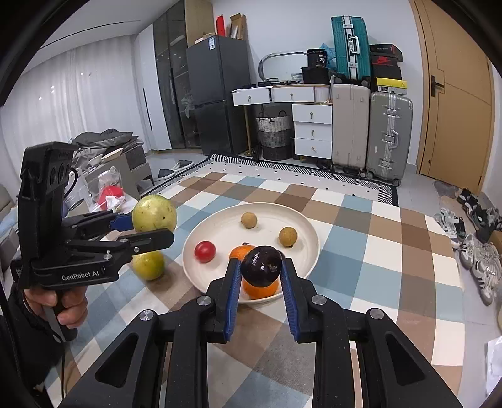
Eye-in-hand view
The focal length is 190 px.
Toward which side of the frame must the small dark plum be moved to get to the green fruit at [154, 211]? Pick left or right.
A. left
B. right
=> A
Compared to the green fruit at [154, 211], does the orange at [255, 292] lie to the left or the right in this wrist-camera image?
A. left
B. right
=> B
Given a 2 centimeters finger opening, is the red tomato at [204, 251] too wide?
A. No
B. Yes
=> B
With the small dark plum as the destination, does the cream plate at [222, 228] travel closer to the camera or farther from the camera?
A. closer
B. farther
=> A
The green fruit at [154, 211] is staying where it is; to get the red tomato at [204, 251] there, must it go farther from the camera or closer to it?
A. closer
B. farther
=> A
